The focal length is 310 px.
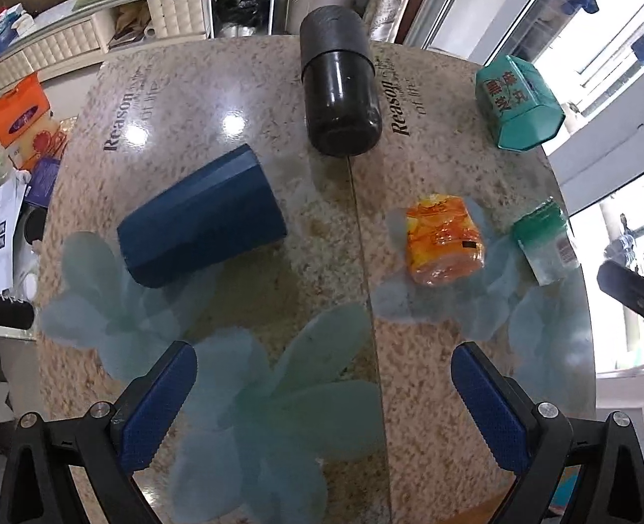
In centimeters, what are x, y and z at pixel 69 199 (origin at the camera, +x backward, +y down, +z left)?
(-23.1, -6.3, 26.2)

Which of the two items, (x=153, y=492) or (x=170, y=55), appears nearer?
(x=153, y=492)

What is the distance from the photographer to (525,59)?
3.934ft

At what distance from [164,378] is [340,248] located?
0.20m

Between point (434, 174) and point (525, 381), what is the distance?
0.808 ft

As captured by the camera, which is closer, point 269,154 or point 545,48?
point 269,154

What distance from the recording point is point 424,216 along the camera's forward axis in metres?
0.23

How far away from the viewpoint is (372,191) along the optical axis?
0.28m

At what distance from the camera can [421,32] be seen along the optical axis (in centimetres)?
119.0

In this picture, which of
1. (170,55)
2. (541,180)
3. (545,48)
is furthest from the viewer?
(545,48)

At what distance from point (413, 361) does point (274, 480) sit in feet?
0.51

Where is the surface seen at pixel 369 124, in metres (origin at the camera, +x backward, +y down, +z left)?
(-0.236, -0.115, -0.040)

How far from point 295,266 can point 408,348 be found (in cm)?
11.8

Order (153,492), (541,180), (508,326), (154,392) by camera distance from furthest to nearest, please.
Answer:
(541,180) → (508,326) → (153,492) → (154,392)

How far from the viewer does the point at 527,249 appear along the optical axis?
0.27 m

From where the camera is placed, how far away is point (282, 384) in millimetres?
225

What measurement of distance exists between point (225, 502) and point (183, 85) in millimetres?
424

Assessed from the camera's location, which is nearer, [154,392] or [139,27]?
[154,392]

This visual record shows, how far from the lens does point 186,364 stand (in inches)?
3.98

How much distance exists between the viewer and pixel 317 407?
223 mm

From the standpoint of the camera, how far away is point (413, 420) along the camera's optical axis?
230mm

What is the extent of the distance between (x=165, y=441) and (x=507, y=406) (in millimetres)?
246

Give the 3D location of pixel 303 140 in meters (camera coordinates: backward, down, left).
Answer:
(-0.285, -0.120, 0.018)
